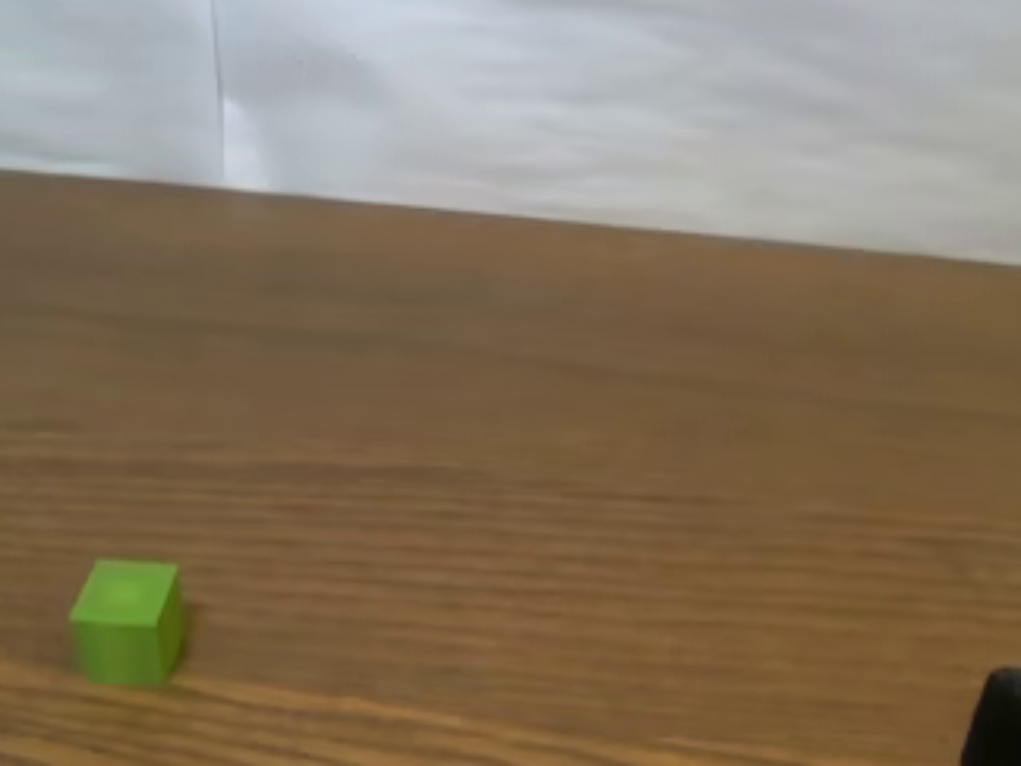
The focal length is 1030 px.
The width across the small green plastic cube at (127,616) works out to 3 centimeters.
